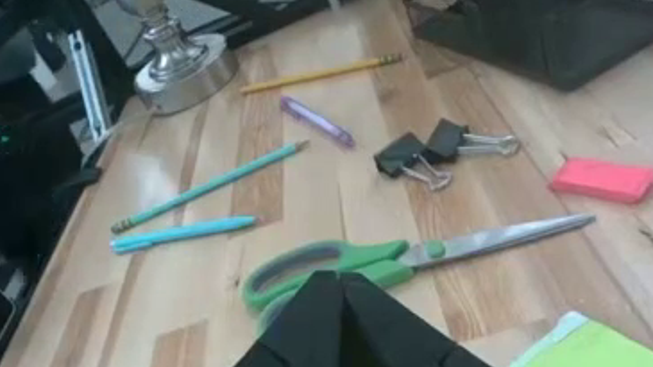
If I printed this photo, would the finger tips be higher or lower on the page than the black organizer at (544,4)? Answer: Lower
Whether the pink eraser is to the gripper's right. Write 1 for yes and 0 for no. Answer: 1
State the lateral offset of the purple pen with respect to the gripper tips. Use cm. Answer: Left by 0.2 cm
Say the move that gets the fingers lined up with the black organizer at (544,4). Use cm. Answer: Right by 19.3 cm, up by 3.6 cm
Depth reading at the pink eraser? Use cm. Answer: 31.0 cm
